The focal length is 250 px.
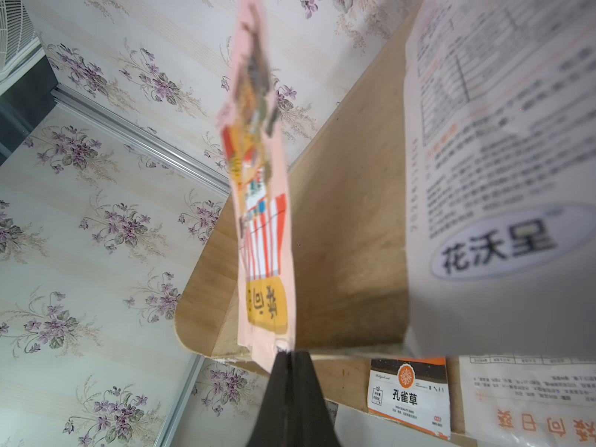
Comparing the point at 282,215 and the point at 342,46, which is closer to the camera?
the point at 282,215

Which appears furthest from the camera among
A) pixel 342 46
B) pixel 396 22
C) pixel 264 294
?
pixel 342 46

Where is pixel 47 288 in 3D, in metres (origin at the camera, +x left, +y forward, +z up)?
(0.530, 0.506, -0.127)

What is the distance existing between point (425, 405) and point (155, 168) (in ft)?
2.334

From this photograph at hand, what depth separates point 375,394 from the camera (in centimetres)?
32.3

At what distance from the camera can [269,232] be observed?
11.2cm

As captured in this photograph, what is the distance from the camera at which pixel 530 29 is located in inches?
2.88

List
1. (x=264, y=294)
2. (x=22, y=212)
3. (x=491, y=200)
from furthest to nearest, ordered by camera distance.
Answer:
(x=22, y=212) > (x=264, y=294) > (x=491, y=200)

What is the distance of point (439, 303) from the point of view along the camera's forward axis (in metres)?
0.064

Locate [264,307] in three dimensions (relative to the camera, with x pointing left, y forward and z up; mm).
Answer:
(17, 120, -37)

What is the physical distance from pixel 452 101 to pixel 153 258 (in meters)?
0.674

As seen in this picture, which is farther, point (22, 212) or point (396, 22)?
point (22, 212)

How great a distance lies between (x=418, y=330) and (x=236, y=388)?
0.694 metres

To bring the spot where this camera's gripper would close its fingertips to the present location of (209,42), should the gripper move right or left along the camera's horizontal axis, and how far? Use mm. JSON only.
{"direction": "left", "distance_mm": 137}

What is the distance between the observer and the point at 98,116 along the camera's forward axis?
1.937ft

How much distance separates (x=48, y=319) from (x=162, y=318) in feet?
0.705

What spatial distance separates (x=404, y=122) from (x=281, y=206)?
66 millimetres

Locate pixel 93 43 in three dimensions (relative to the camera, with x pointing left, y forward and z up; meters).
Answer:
(0.383, 0.449, 0.313)

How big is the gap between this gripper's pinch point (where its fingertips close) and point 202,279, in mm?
217

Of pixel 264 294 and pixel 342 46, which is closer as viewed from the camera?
pixel 264 294

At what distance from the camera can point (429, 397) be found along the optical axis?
267mm

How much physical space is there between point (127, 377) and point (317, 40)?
0.706m

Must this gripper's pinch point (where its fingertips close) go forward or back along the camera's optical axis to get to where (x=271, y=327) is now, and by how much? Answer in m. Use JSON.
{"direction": "forward", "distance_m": 0.018}

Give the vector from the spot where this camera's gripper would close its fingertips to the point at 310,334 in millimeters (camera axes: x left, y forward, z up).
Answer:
(-9, 17, 4)

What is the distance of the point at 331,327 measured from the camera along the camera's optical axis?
10.0cm

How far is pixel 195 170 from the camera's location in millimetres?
673

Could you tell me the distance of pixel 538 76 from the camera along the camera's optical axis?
6.5cm
